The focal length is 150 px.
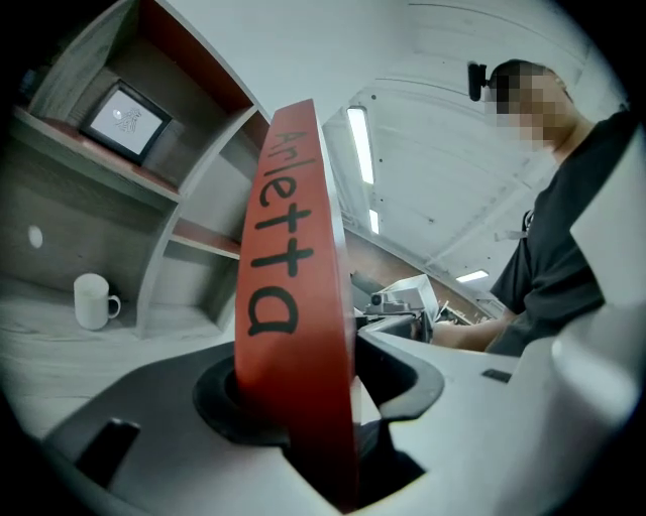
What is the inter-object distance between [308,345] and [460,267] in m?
4.79

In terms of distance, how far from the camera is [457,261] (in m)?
3.08

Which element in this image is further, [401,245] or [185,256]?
[401,245]

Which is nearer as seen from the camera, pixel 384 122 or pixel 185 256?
pixel 185 256

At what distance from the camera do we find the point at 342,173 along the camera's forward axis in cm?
315.7

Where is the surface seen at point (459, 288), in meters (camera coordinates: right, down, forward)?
(4.339, 0.948, 3.808)

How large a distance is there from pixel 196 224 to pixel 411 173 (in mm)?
2696

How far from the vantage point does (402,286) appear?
222 millimetres

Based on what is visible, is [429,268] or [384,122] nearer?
[384,122]

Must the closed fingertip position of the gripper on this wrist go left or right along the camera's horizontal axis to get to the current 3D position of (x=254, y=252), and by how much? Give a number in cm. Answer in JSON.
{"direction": "left", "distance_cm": 4.6}

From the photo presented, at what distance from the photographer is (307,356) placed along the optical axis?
6.2 centimetres

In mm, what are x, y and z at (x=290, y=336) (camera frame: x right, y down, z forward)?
(-15, 36, 65)

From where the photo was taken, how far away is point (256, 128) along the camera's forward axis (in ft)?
0.83

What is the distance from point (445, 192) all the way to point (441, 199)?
0.18 metres

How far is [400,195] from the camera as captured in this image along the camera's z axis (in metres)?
2.65

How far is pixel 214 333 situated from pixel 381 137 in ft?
8.58

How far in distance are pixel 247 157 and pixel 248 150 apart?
20mm

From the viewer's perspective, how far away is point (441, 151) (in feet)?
4.34

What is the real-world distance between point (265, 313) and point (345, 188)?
13.506 feet

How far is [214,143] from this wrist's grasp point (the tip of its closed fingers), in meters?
0.33

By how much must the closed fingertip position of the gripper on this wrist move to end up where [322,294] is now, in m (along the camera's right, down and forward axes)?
(-0.008, -0.037, -0.041)

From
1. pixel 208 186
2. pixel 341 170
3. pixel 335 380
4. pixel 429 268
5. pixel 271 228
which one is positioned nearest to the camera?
pixel 335 380

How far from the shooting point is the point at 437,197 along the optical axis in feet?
6.71

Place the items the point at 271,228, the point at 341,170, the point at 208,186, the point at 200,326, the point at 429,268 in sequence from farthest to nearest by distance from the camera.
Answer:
the point at 429,268
the point at 341,170
the point at 200,326
the point at 208,186
the point at 271,228

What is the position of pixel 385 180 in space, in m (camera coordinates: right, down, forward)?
(1.179, -1.471, 2.563)

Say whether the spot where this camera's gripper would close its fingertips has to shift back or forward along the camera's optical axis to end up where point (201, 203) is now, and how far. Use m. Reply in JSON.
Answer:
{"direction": "forward", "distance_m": 0.208}

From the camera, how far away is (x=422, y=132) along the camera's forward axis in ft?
4.15
